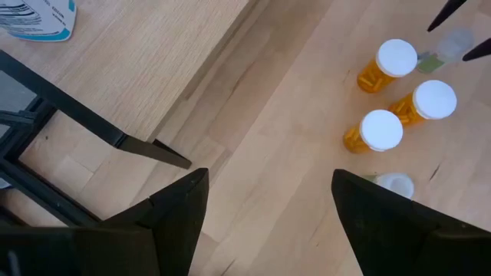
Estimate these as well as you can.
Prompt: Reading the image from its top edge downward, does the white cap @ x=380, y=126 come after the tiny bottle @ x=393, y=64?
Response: yes

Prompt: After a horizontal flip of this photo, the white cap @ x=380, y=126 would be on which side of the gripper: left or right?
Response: left

